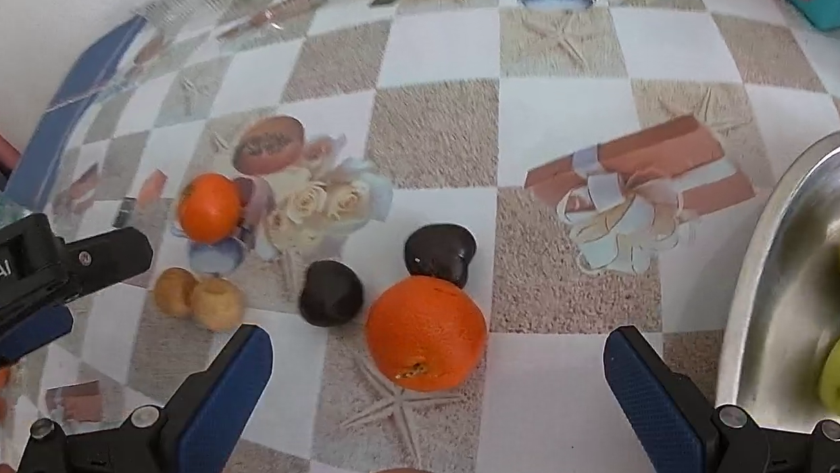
- Check whether the width of the large orange at pixel <423, 329> is under 20 mm.
- no
- For my depth test, please say which of the dark round fruit at pixel <438, 250> and the large orange at pixel <423, 329> is the farther object. Reply in plain English.
- The dark round fruit lies farther out.
- What is the true 3D distance from the dark round fruit at pixel <438, 250> to the large orange at pixel <423, 329>? Give it in millimeters. Reply in plain English.
- Estimated: 35 mm.
